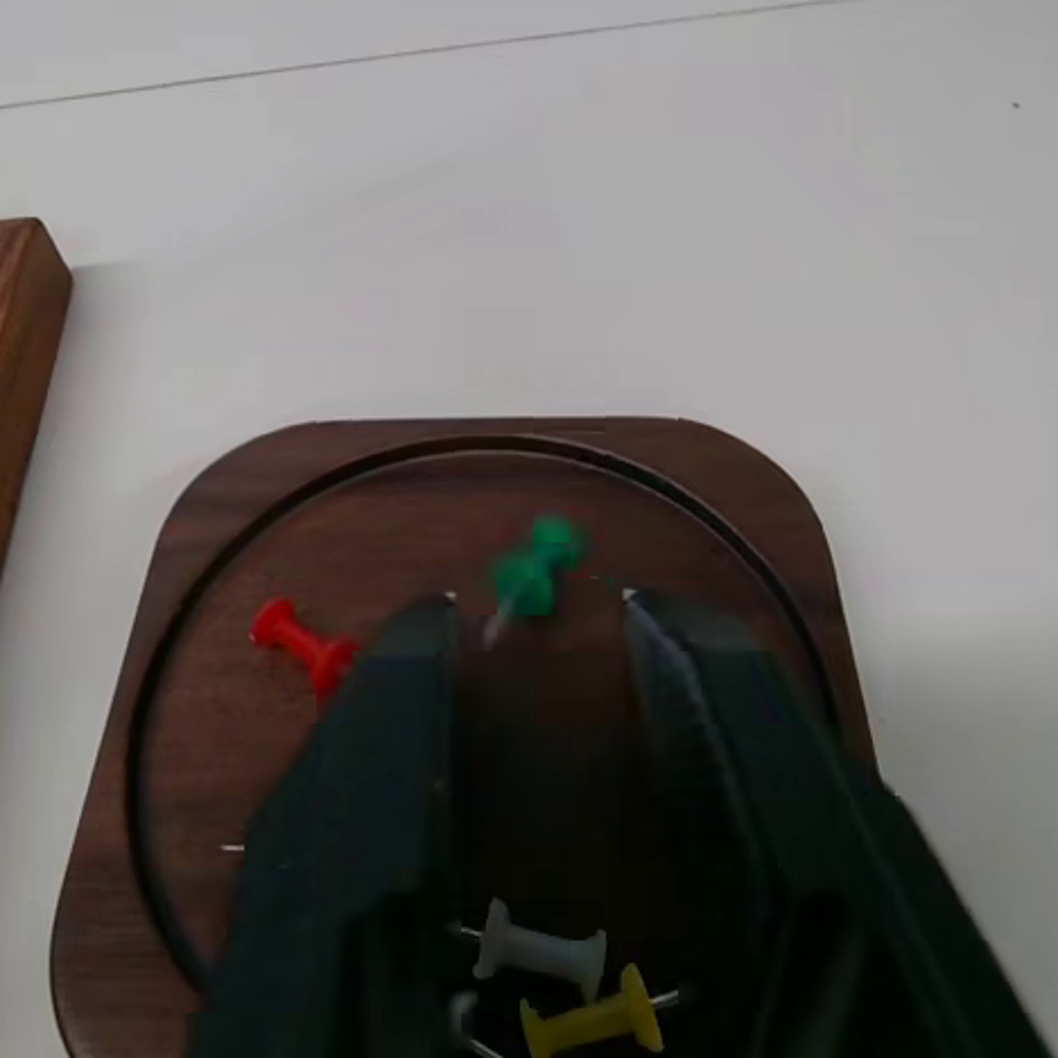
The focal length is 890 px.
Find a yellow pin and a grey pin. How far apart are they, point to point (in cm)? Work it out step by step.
Yellow pin: pixel (597, 1025), depth ≈ 8.5 cm
Grey pin: pixel (541, 948), depth ≈ 8.9 cm
Gap across the image ≈ 0.8 cm
Depth gap = 8.9 - 8.5 = 0.4 cm
Straight-line distance = sqrt(gap across the image^2 + depth gap^2) = sqrt(0.8^2 + 0.4^2) = 0.9 cm
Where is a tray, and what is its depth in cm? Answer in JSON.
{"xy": [179, 903], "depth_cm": 9.8}
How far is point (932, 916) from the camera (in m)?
0.06
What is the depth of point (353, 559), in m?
0.12
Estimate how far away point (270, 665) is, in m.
0.11
